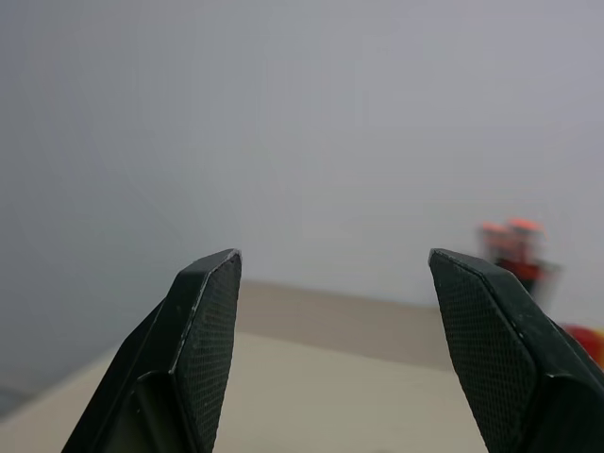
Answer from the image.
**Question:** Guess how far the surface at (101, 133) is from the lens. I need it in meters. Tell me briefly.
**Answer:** 0.823 m.

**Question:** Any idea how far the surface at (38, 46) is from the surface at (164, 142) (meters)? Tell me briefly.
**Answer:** roughly 0.391 m

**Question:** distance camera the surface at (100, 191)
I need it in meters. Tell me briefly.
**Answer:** The camera is 0.846 m from the surface at (100, 191).

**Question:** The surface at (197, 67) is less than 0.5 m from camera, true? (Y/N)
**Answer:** N

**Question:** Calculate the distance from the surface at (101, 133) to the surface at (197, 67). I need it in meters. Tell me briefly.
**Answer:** Approximately 0.270 m.

